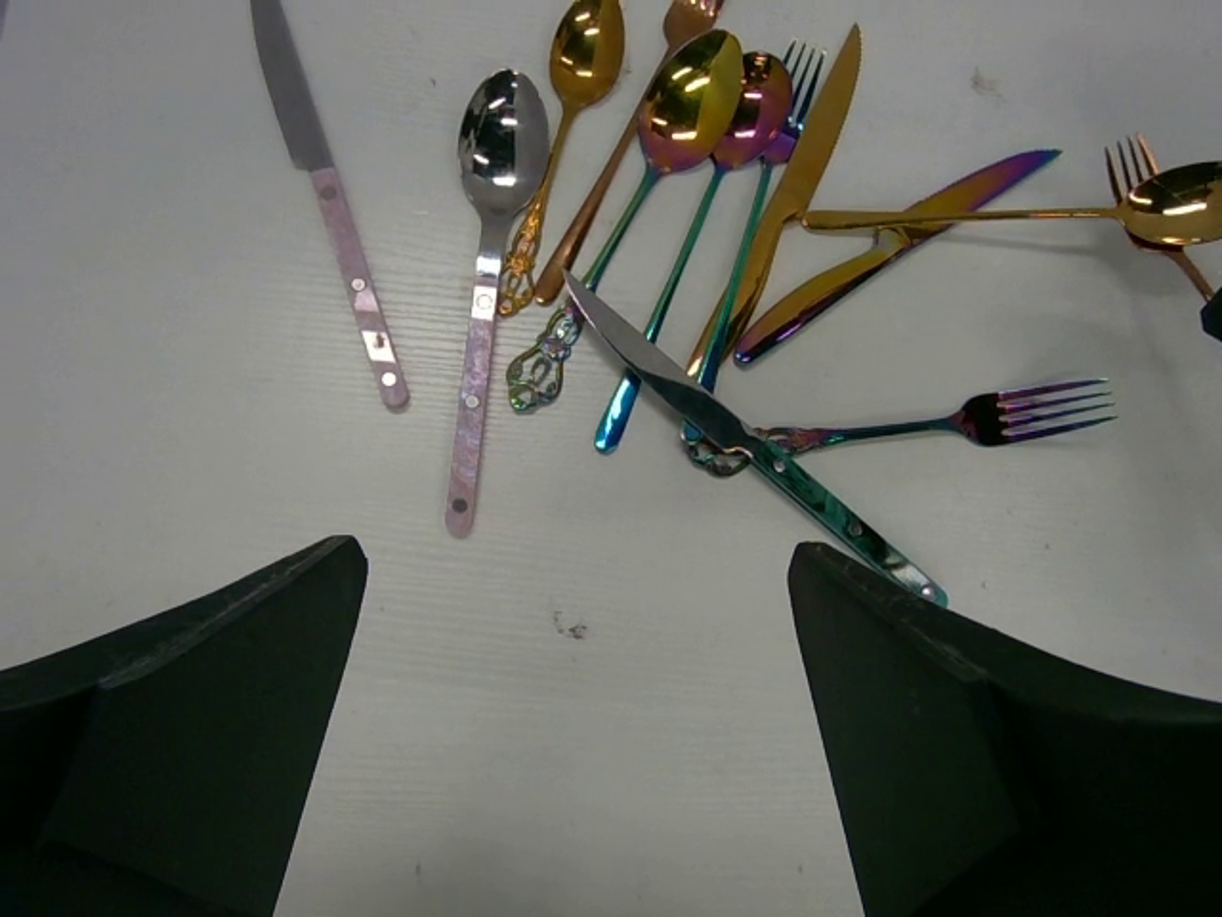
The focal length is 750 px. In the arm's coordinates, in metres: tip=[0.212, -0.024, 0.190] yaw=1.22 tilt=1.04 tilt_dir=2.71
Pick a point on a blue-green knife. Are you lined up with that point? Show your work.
Blue-green knife: pixel (646, 362)
Spot straight below the gripper: (537, 572)
Offset right in the image ≈ 0.048 m
Offset up in the image ≈ 0.096 m
Image right, in the arm's axes = (cos(yaw), sin(yaw)) = (cos(1.22), sin(1.22)) = (0.344, 0.939)
Image up, in the arm's axes = (-sin(yaw), cos(yaw)) = (-0.939, 0.344)
Move = offset right × image right + offset up × image up = 0.048 × (0.344, 0.939) + 0.096 × (-0.939, 0.344) = (-0.074, 0.078) m
Target = tip + move = (0.212, -0.024) + (-0.074, 0.078) = (0.138, 0.054) m
Distance to move = √((-0.074)² + 0.078²) = 0.108 m
Lined up (within 0.02 m)? 0.108 ≥ 0.02, so no
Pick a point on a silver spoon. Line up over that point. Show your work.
Silver spoon: pixel (503, 138)
Spot straight below the gripper: (537, 572)
Offset right in the image ≈ -0.019 m
Offset up in the image ≈ 0.190 m
Image right, in the arm's axes = (cos(yaw), sin(yaw)) = (cos(1.22), sin(1.22)) = (0.344, 0.939)
Image up, in the arm's axes = (-sin(yaw), cos(yaw)) = (-0.939, 0.344)
Move = offset right × image right + offset up × image up = -0.019 × (0.344, 0.939) + 0.190 × (-0.939, 0.344) = (-0.185, 0.048) m
Target = tip + move = (0.212, -0.024) + (-0.185, 0.048) = (0.027, 0.024) m
Distance to move = √((-0.185)² + 0.048²) = 0.191 m
Already lined up (within 0.02 m)? 0.191 ≥ 0.02, so no
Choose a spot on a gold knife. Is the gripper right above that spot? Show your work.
Gold knife: pixel (812, 153)
Spot straight below the gripper: (537, 572)
Offset right in the image ≈ 0.133 m
Offset up in the image ≈ 0.207 m
Image right, in the arm's axes = (cos(yaw), sin(yaw)) = (cos(1.22), sin(1.22)) = (0.344, 0.939)
Image up, in the arm's axes = (-sin(yaw), cos(yaw)) = (-0.939, 0.344)
Move = offset right × image right + offset up × image up = 0.133 × (0.344, 0.939) + 0.207 × (-0.939, 0.344) = (-0.149, 0.196) m
Target = tip + move = (0.212, -0.024) + (-0.149, 0.196) = (0.063, 0.172) m
Distance to move = √((-0.149)² + 0.196²) = 0.246 m
Lined up (within 0.02 m)? 0.246 ≥ 0.02, so no
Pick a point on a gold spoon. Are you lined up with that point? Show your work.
Gold spoon: pixel (587, 46)
Spot straight below the gripper: (537, 572)
Offset right in the image ≈ 0.018 m
Offset up in the image ≈ 0.243 m
Image right, in the arm's axes = (cos(yaw), sin(yaw)) = (cos(1.22), sin(1.22)) = (0.344, 0.939)
Image up, in the arm's axes = (-sin(yaw), cos(yaw)) = (-0.939, 0.344)
Move = offset right × image right + offset up × image up = 0.018 × (0.344, 0.939) + 0.243 × (-0.939, 0.344) = (-0.222, 0.100) m
Target = tip + move = (0.212, -0.024) + (-0.222, 0.100) = (-0.010, 0.076) m
Distance to move = √((-0.222)² + 0.100²) = 0.243 m
Lined up (within 0.02 m)? 0.243 ≥ 0.02, so no
